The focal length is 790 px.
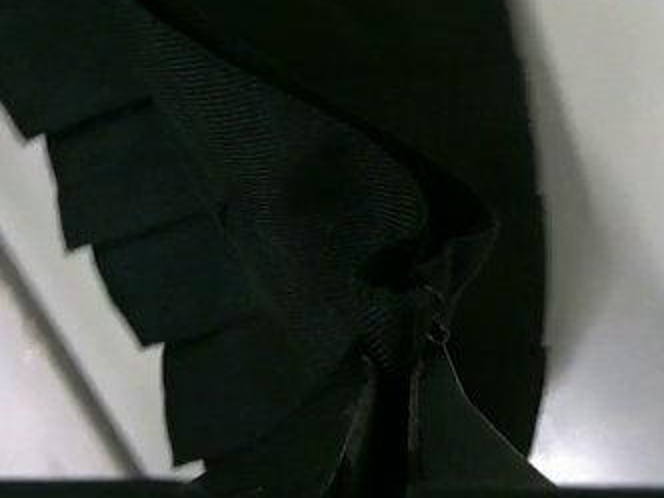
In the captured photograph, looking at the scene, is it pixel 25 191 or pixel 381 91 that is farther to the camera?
pixel 25 191

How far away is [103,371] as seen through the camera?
425 mm

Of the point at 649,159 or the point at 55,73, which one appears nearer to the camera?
the point at 649,159

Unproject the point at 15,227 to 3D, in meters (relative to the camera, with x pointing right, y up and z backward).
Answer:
(-0.157, 0.011, -0.415)

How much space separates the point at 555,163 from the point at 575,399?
100 mm

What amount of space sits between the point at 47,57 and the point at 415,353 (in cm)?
28.1

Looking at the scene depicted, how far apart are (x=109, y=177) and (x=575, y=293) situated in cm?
20.5

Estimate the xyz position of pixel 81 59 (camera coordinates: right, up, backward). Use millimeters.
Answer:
(-105, 80, -345)

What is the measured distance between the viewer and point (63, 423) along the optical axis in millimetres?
443

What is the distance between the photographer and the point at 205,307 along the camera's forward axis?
35.6 centimetres

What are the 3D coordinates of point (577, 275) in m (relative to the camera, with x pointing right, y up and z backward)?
(0.096, -0.010, -0.298)

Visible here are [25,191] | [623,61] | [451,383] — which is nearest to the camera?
[451,383]

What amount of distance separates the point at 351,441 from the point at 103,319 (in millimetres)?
340

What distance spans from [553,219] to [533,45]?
6.6cm

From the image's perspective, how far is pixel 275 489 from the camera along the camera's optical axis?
7.7cm

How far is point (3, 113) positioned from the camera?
370mm

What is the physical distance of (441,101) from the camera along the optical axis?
0.281 meters

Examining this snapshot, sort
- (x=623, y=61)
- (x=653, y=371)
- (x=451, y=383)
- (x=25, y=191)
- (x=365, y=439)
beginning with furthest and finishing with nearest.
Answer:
(x=25, y=191) → (x=653, y=371) → (x=623, y=61) → (x=451, y=383) → (x=365, y=439)

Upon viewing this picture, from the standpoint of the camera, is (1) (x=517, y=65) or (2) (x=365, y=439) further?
(1) (x=517, y=65)

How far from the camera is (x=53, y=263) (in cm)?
41.2

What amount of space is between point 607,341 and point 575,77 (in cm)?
10.5

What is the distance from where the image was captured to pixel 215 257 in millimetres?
345

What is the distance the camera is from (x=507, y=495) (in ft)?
0.109
